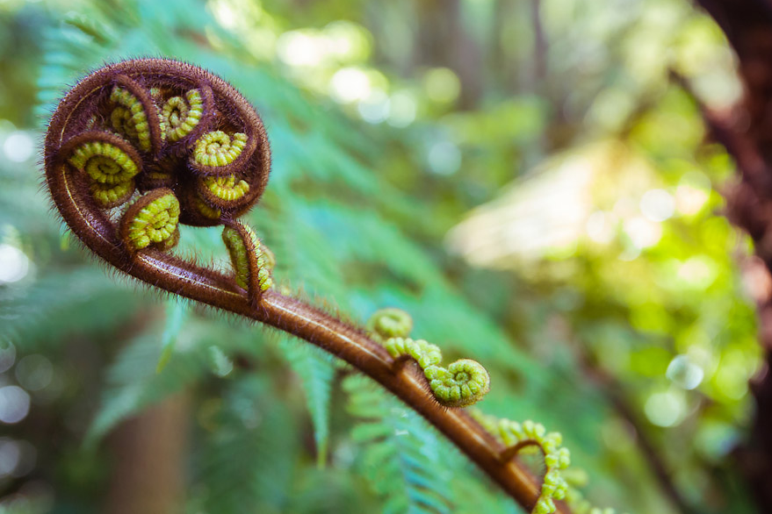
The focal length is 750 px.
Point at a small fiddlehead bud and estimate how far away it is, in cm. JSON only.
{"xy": [429, 360], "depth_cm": 18.9}
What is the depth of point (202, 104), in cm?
18.3
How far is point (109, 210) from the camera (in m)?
0.181
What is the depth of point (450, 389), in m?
0.181
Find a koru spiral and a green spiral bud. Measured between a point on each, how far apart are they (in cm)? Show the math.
Koru spiral: pixel (159, 165), depth ≈ 18.3 cm
Green spiral bud: pixel (248, 257), depth ≈ 17.8 cm
Offset in the image plane ≈ 3.2 cm
Depth offset = 18.3 - 17.8 = 0.5 cm
Total distance = √(offset in the image plane² + depth offset²) = √(3.2² + 0.5²) = 3.2 cm
